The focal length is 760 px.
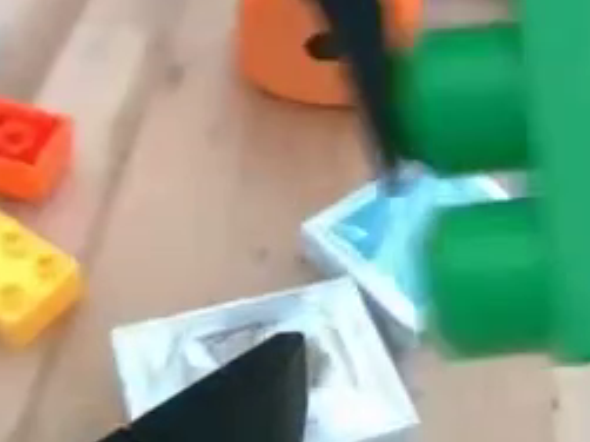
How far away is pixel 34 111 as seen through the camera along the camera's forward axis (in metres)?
0.323

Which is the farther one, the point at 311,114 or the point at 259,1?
the point at 311,114

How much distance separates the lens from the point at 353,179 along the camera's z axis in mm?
356

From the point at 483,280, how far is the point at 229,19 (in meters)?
0.331

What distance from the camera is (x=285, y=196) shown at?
0.344 metres

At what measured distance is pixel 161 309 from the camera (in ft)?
0.985

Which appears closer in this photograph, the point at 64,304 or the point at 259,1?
the point at 64,304

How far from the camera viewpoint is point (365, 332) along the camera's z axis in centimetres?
28.1

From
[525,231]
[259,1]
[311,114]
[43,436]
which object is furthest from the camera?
[311,114]

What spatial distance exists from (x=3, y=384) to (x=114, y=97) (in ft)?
0.483

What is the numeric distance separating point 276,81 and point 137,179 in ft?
0.271

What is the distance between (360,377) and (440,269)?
0.160 metres

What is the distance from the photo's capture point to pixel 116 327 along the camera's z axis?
0.886 ft

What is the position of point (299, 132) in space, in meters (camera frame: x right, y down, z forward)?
(0.004, -0.042, 0.371)

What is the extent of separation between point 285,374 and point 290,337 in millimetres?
13

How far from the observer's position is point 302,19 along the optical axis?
1.132 feet

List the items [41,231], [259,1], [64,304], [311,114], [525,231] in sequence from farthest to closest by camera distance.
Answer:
[311,114] → [259,1] → [41,231] → [64,304] → [525,231]

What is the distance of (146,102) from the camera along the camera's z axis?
370 millimetres

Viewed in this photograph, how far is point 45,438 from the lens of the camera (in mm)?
264

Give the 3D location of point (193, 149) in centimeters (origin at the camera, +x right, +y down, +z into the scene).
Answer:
(-4.3, -3.2, 35.4)

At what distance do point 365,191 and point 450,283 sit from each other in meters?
0.212

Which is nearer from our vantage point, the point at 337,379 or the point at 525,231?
the point at 525,231

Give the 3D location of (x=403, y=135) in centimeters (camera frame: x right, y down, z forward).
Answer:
(1.8, -1.4, 12.7)
